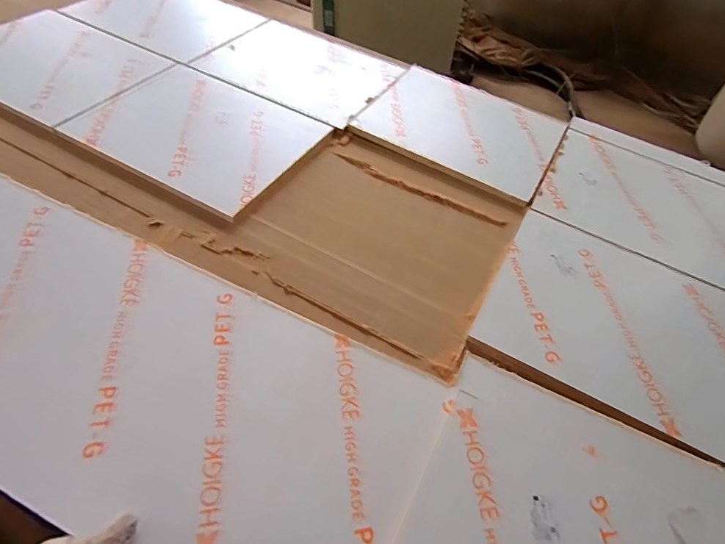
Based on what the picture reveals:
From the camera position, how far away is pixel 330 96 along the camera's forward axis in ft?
3.516

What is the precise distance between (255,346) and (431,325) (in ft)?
0.914

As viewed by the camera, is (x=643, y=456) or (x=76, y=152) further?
(x=76, y=152)

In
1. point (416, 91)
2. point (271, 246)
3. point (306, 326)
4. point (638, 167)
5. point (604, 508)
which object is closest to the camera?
point (604, 508)

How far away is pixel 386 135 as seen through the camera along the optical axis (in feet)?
3.209

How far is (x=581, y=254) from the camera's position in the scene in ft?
2.548

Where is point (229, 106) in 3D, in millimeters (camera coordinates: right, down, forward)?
(-306, -386, 1018)

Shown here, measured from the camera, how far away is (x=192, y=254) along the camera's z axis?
2.567 ft

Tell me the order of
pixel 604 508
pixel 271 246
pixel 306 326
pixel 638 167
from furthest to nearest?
pixel 638 167 > pixel 271 246 > pixel 306 326 > pixel 604 508

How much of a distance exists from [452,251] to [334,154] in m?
0.356

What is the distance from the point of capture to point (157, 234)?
2.675ft

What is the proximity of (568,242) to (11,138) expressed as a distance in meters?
1.164

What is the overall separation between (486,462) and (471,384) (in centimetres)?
11.0

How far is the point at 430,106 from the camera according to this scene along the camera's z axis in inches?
40.86

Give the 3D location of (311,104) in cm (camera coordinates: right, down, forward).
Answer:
(-12.1, -41.4, 105.5)

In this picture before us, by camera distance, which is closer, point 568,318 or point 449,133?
point 568,318

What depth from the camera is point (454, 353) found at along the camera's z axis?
66.9 centimetres

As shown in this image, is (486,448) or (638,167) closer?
(486,448)

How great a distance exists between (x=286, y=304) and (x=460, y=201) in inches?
16.84

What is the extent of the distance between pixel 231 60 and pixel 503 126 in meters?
0.736

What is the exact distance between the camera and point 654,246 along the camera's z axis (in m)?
0.804

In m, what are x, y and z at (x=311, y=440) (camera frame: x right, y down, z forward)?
(-0.067, 0.226, 0.576)

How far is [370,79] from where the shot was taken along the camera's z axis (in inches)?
44.06
